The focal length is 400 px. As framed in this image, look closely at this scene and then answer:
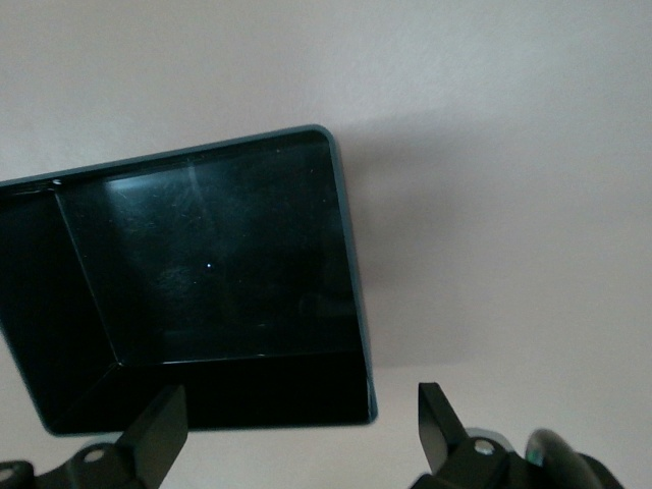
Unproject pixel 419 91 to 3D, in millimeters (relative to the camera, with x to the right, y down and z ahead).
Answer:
(80, -137, 347)

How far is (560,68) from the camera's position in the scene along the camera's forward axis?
0.326 metres

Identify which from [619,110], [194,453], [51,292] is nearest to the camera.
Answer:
[619,110]

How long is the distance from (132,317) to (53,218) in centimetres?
13.1

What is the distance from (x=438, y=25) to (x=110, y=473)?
1.202ft

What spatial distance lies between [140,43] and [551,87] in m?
0.372

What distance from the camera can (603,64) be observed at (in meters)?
0.321

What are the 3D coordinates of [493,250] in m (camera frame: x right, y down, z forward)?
(0.159, 0.004, 0.379)

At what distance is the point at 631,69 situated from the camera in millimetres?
320

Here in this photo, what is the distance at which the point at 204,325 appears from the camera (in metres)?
0.431

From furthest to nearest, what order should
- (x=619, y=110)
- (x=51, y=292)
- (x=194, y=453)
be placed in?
(x=194, y=453) → (x=51, y=292) → (x=619, y=110)

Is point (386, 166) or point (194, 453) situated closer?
point (386, 166)

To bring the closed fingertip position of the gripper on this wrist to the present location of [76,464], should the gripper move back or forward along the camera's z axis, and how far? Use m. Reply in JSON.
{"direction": "back", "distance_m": 0.064}

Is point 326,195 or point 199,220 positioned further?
point 199,220

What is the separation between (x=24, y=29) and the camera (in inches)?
14.89

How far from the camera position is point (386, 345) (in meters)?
0.426

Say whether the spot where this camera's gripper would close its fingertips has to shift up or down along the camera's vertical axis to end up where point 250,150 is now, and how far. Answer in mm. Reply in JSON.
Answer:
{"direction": "up", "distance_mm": 147}

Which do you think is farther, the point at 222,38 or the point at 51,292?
the point at 51,292

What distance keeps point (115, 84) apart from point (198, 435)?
0.421 metres

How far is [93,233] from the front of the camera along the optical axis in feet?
1.358

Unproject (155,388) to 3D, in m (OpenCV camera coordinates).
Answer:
(-0.178, 0.147, 0.402)

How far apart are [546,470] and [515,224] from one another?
0.308 metres

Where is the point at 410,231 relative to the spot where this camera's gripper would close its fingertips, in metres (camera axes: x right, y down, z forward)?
(0.090, -0.074, 0.221)

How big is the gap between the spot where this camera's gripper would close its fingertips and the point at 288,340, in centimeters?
26.5

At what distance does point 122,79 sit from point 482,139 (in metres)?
0.345

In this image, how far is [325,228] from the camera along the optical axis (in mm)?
382

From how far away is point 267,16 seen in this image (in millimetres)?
346
